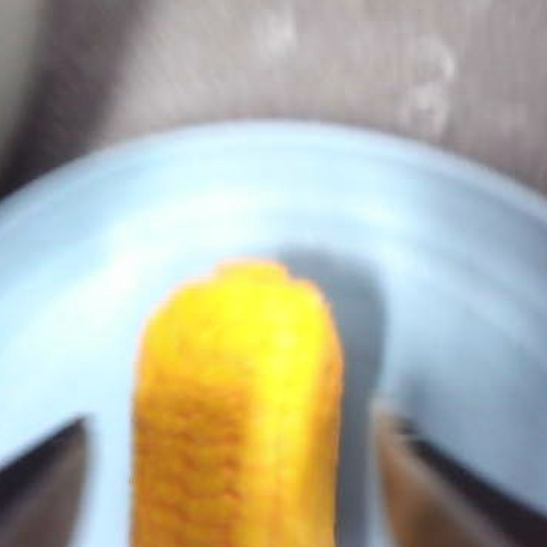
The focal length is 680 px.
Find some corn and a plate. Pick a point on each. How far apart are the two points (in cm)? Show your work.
Corn: pixel (239, 377), depth ≈ 12.1 cm
Plate: pixel (529, 347), depth ≈ 14.1 cm
Offset in the image plane ≈ 6.0 cm
Depth offset = 14.1 − 12.1 = 2.0 cm
Straight-line distance = √(offset in the image plane² + depth offset²) = √(6.0² + 2.0²) = 6.3 cm
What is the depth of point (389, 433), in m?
0.123
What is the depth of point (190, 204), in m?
0.159
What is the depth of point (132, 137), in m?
0.187
